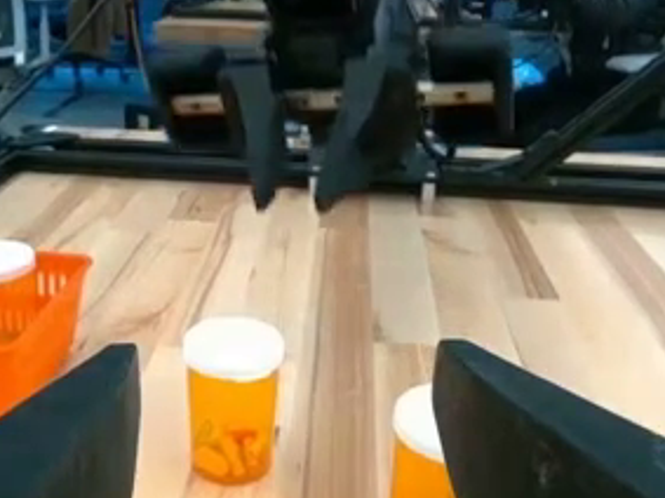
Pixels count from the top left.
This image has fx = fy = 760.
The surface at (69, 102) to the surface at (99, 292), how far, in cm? Around 322.2 centimetres
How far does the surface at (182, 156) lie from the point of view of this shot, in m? Around 0.764 metres
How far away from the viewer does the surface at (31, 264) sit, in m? Around 0.404 metres
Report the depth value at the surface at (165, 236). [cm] Around 61.2 centimetres
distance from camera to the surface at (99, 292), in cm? Around 51.6 centimetres
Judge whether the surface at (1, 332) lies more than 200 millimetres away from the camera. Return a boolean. True
